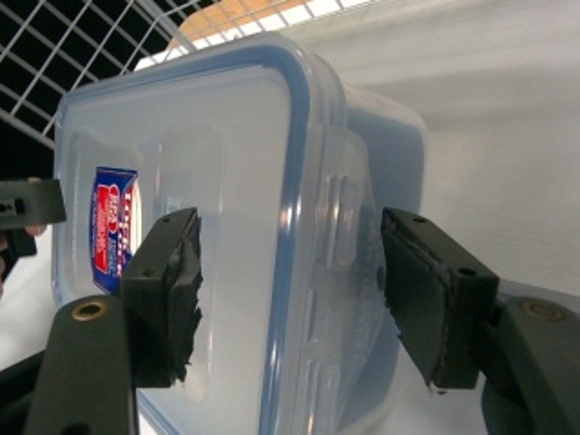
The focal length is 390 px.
As for the surface at (450, 51) and the surface at (174, 140), the farther away is the surface at (450, 51).
In the comparison between the surface at (261, 116) and the surface at (472, 247), the closer to the camera is the surface at (261, 116).
In this image, the depth of the surface at (488, 234) is roughly fourteen centimetres.
The surface at (495, 348) is at a depth of seven centimetres.
From the viewpoint of this photo, the surface at (260, 191) is nine centimetres away.
